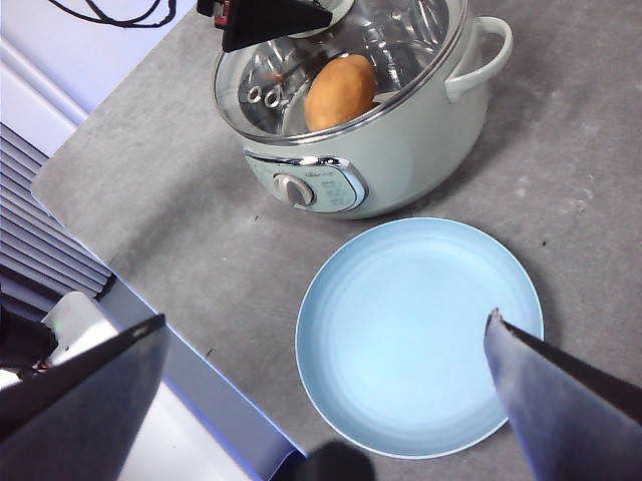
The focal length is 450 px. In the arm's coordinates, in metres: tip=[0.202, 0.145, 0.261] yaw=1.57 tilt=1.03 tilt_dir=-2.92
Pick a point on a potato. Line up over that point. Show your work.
Potato: pixel (340, 92)
Going straight down, the gripper lands at: (442, 466)
Error right in the image ≈ -0.039 m
Error up in the image ≈ 0.302 m
Image right, in the arm's axes = (cos(yaw), sin(yaw)) = (cos(1.57), sin(1.57)) = (0.001, 1.000)
Image up, in the arm's axes = (-sin(yaw), cos(yaw)) = (-1.000, 0.001)
Move = error right × image right + error up × image up = -0.039 × (0.001, 1.000) + 0.302 × (-1.000, 0.001) = (-0.302, -0.039) m
Goal = tip + move = (0.202, 0.145) + (-0.302, -0.039) = (-0.100, 0.106) m
Length of the move = √((-0.302)² + (-0.039)²) = 0.305 m
Already lined up (within 0.02 m)? 0.305 ≥ 0.02, so no
